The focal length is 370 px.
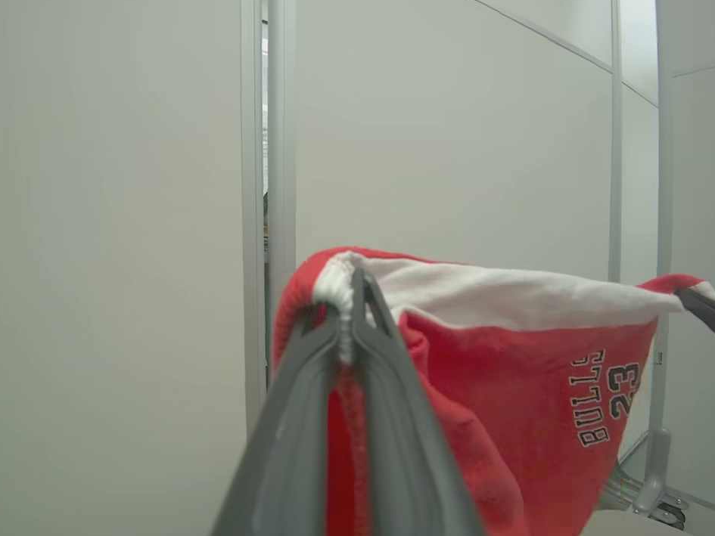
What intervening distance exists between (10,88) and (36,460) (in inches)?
14.76

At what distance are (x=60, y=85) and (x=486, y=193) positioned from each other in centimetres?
68.0

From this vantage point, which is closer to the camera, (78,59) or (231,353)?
(78,59)

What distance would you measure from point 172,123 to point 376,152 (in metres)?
0.29

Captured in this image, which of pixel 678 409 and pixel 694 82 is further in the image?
pixel 678 409

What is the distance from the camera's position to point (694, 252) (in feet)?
3.06

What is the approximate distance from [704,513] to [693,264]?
2.272ft

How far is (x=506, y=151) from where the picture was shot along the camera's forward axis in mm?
763

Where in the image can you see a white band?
(520, 297)

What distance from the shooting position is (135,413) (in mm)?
420

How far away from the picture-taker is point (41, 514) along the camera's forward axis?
0.37m

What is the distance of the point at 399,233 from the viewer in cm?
62.2

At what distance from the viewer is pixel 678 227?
3.134 ft

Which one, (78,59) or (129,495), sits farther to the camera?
(129,495)

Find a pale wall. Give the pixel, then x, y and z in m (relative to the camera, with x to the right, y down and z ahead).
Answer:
[59, 221], at (-0.306, -0.048, 0.369)

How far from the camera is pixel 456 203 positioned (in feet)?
2.28

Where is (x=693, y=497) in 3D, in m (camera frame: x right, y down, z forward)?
(0.934, 0.642, 1.003)

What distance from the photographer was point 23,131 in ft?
1.14

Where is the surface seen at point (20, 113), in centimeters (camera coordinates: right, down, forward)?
(-33.2, -15.2, 34.4)

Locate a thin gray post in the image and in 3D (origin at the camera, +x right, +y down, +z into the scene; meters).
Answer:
(278, 145), at (-0.107, -0.166, 0.497)
